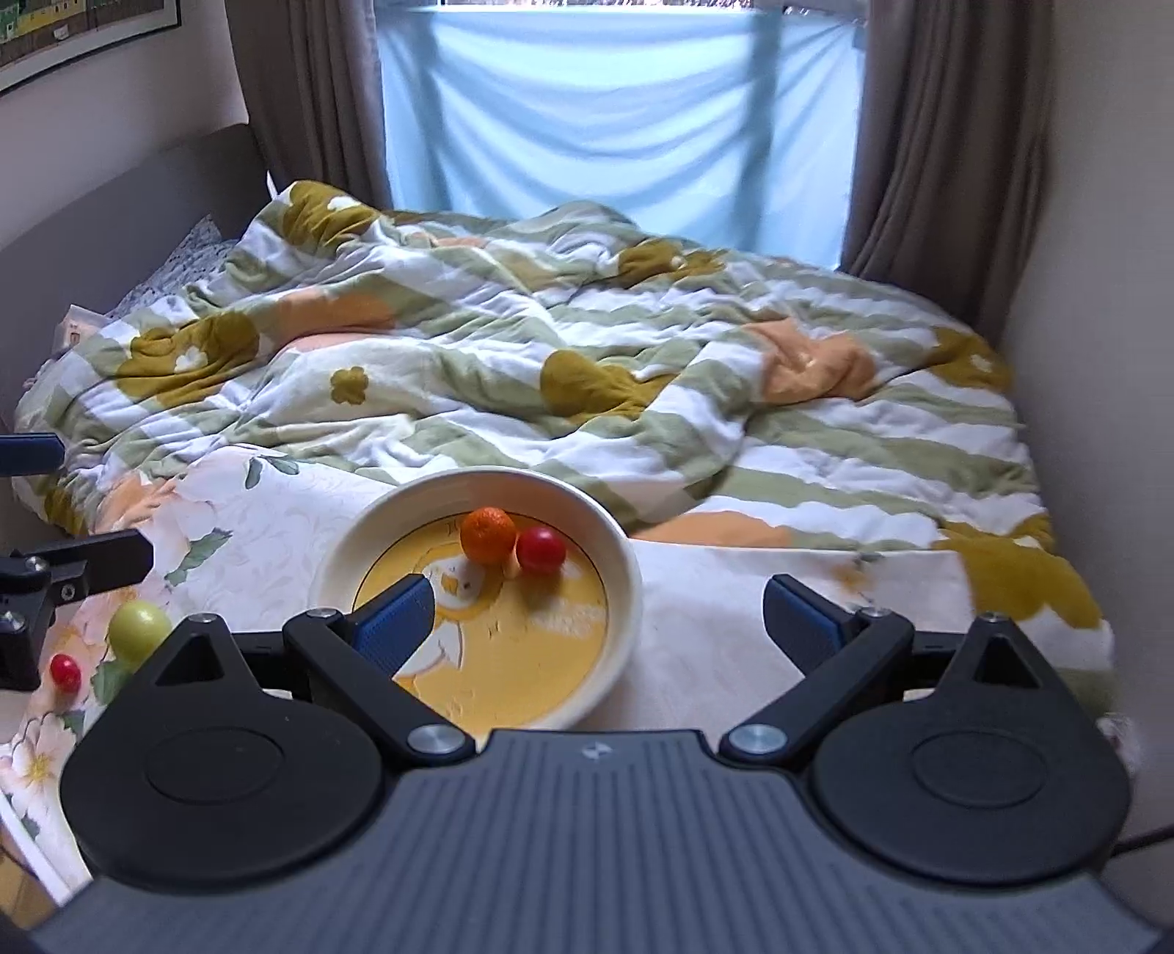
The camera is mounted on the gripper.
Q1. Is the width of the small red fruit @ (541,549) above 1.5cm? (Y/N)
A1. Y

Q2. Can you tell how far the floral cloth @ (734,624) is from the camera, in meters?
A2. 0.314m

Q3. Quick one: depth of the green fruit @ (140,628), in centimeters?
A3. 24.6cm

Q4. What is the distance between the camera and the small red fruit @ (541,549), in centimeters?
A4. 32.4cm

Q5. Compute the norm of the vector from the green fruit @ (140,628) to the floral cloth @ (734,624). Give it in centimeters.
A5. 38.3cm

